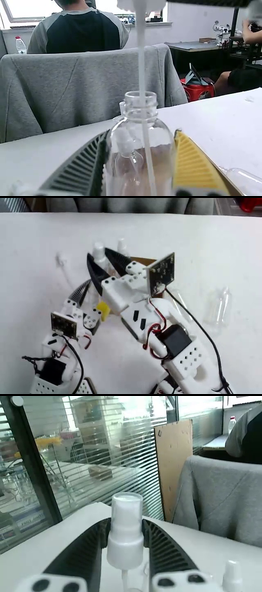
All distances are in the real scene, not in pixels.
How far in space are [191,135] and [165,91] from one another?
0.621 feet

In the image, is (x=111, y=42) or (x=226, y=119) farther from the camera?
(x=111, y=42)

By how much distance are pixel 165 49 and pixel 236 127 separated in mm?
280

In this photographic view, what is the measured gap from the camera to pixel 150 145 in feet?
0.375

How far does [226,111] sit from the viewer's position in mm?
549

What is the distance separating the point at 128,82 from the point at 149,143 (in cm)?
40.0

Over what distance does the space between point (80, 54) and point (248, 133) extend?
43.8cm

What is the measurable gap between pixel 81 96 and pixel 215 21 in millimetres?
2496

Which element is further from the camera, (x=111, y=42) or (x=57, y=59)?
(x=111, y=42)

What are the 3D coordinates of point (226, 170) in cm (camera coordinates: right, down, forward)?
(17.3, 13.1, 33.8)

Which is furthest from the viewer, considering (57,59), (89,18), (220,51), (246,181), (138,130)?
(220,51)

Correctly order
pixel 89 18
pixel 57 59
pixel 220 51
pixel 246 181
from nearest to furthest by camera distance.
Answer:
1. pixel 246 181
2. pixel 57 59
3. pixel 89 18
4. pixel 220 51

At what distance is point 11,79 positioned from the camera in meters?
0.417

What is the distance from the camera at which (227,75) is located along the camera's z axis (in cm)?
124.6

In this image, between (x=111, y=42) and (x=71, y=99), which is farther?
(x=111, y=42)

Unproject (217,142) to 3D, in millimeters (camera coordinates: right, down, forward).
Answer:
(193, 98, 416)

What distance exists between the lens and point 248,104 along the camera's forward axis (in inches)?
23.06

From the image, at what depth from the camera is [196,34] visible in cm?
238.4

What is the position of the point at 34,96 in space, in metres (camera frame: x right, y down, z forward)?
(-0.233, -0.005, 0.446)

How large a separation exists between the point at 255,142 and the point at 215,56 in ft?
5.377

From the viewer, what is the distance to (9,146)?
43.1cm

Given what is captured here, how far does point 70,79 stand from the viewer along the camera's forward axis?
441 millimetres

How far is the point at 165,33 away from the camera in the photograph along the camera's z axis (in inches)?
88.79
